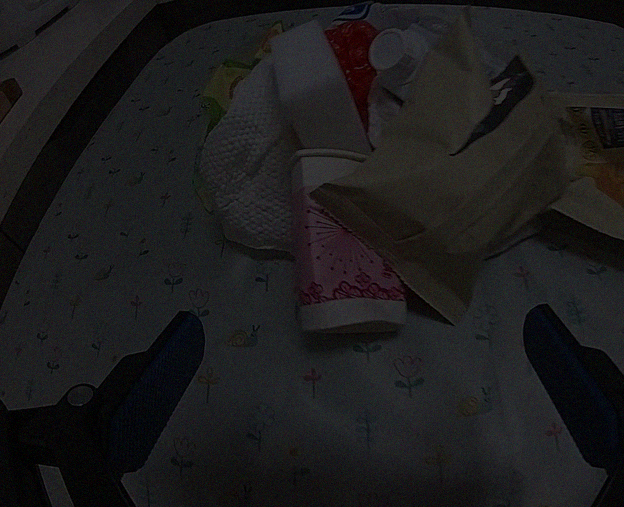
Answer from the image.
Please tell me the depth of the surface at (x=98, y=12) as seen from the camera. About 0.449 metres.
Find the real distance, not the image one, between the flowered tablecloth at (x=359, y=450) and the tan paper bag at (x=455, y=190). About 0.138 metres.
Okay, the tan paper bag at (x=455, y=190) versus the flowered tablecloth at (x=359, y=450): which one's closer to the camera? The tan paper bag.
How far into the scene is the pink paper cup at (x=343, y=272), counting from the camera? About 0.182 metres.
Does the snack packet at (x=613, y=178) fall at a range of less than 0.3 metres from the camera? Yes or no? Yes.
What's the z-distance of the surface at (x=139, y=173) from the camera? About 0.333 metres.
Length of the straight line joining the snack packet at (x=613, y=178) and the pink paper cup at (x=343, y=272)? About 0.190 metres.
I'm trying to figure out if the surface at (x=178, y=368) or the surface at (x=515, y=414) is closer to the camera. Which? The surface at (x=178, y=368).
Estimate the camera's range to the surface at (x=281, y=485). About 0.182 metres.
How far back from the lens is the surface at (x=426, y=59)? About 0.180 metres.
